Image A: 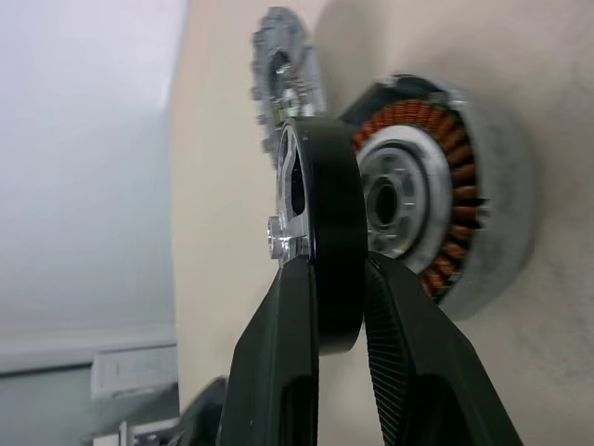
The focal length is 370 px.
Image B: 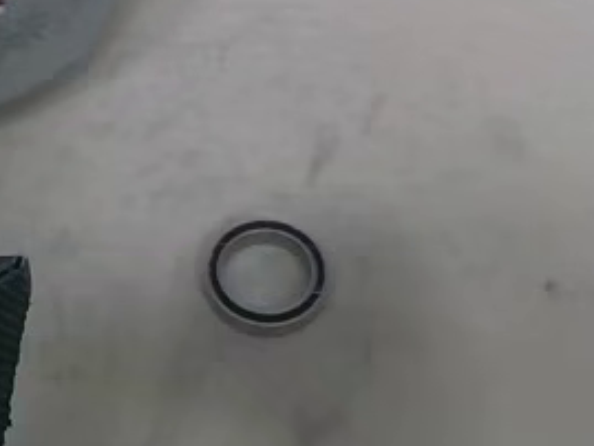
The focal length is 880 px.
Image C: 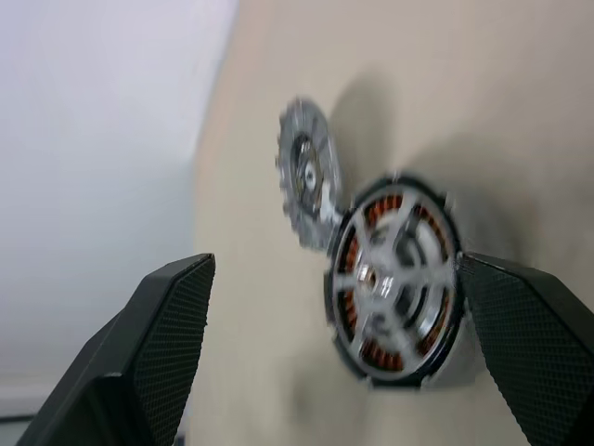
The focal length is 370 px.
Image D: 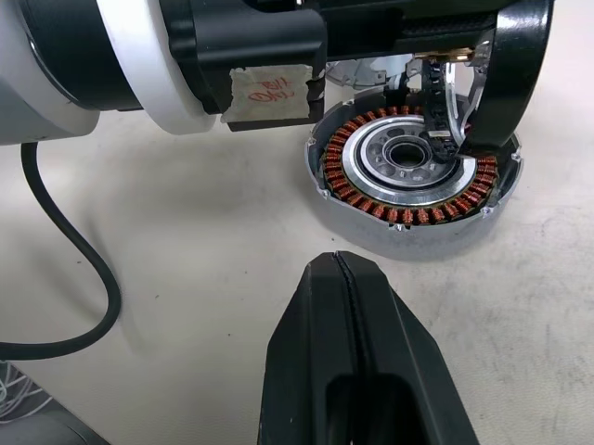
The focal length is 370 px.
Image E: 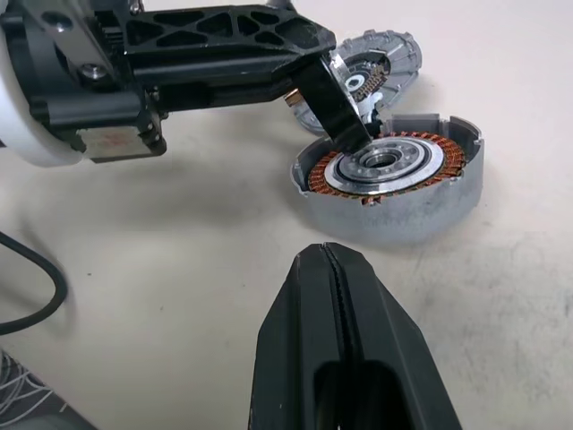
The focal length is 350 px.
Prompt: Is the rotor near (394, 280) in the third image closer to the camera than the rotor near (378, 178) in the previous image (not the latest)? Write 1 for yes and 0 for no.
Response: 1

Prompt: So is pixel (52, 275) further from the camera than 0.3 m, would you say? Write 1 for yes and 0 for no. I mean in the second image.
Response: 0

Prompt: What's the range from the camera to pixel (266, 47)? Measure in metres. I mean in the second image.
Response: 0.17 m

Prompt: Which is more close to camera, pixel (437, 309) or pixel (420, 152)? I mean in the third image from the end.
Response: pixel (437, 309)

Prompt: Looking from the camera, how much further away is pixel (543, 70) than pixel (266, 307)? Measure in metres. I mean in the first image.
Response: 0.04 m

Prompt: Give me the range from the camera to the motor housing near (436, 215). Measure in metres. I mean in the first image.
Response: 0.11 m

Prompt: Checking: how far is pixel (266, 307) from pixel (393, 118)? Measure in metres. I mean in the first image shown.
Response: 0.09 m

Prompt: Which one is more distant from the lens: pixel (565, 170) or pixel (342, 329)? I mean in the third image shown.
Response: pixel (342, 329)

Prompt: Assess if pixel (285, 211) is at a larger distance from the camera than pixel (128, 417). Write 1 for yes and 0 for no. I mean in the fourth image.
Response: 1

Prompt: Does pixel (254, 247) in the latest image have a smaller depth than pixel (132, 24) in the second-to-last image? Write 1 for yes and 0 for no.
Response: 0

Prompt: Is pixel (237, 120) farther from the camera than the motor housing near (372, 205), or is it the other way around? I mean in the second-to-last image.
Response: the motor housing near (372, 205)

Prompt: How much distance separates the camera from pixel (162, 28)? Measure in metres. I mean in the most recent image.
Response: 0.12 m

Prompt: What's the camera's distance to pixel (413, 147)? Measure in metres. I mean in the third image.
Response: 0.18 m

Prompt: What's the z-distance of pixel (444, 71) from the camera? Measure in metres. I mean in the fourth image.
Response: 0.15 m

